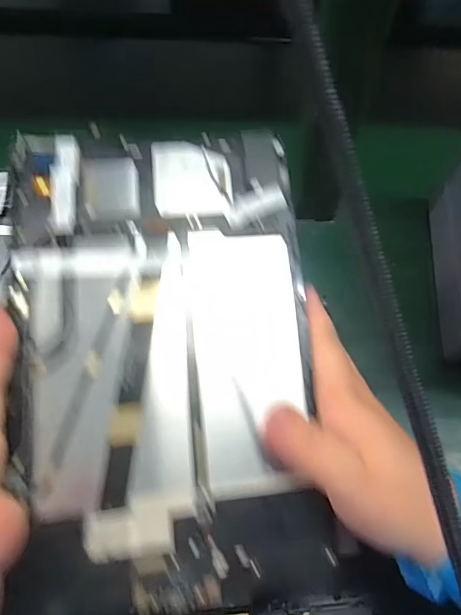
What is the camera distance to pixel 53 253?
0.805 ft

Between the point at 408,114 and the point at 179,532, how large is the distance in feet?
4.281

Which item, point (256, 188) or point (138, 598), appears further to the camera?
point (256, 188)

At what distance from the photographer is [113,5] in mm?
1200

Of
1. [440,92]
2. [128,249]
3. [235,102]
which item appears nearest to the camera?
[128,249]

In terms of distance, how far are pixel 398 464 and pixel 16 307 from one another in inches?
7.72

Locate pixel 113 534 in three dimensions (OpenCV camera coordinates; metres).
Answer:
(-0.051, 0.103, 0.209)

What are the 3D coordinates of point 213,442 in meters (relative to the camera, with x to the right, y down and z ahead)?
(-0.007, 0.066, 0.222)

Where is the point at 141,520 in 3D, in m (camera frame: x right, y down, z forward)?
(-0.039, 0.098, 0.209)

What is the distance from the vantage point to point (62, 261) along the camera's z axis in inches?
9.65

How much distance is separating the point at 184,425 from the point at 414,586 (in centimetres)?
14.0

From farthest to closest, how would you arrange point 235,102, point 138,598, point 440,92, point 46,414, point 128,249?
point 440,92
point 235,102
point 128,249
point 46,414
point 138,598

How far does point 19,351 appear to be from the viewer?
0.739ft

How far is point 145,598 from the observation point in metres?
0.199

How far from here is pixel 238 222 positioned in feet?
0.830

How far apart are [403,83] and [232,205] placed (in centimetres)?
119.0

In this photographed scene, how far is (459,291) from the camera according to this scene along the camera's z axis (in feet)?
1.190

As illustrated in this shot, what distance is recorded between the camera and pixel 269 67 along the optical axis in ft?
2.427

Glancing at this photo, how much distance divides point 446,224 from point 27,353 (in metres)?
0.366

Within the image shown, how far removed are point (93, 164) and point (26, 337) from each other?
10.0cm

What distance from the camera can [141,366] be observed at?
23.2cm

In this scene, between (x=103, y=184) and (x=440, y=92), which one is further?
(x=440, y=92)
